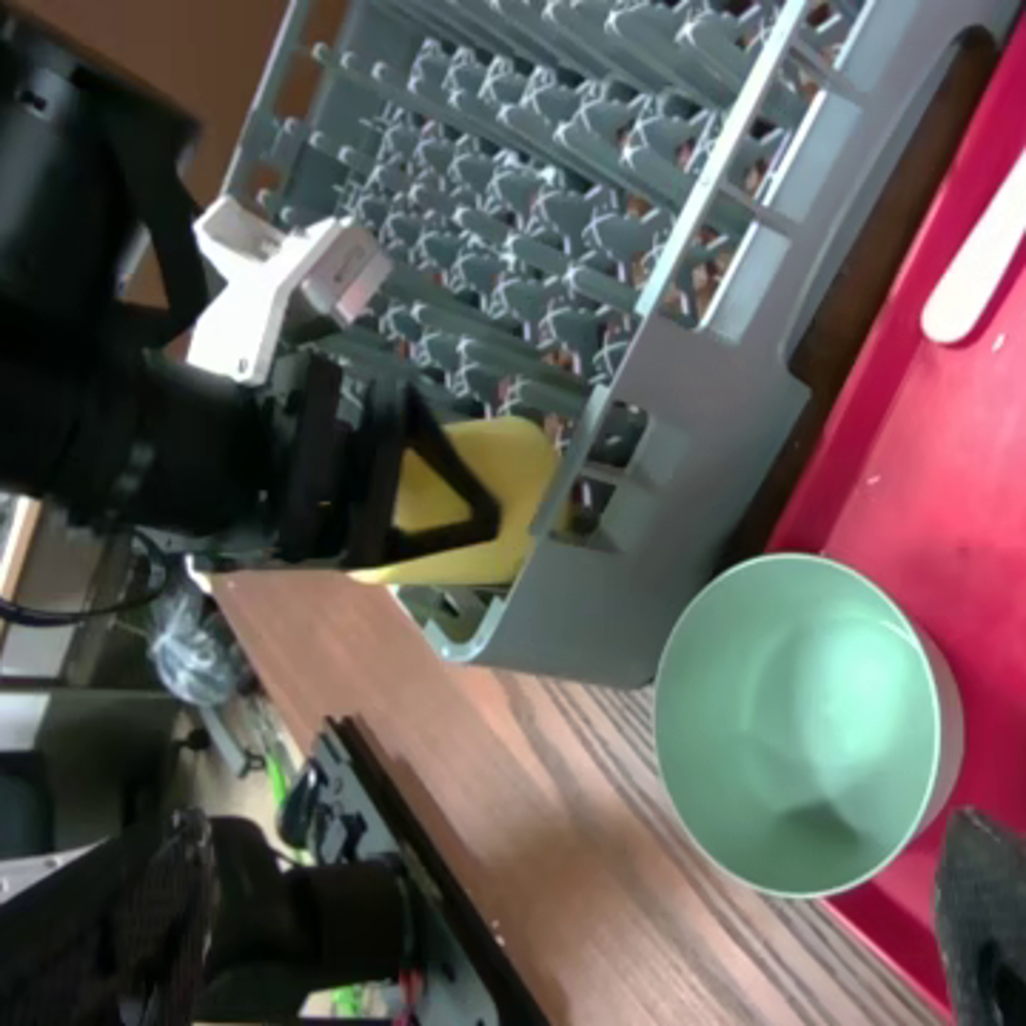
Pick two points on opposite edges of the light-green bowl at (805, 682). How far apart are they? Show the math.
Real size: about 11.3 cm
Opposite edges: (684, 613), (910, 839)
Apparent size = sqrt((910 - 684)^2 + (839 - 613)^2) = 320 px
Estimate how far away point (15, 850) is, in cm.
226.3
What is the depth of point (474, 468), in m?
0.352
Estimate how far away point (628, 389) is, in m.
0.347
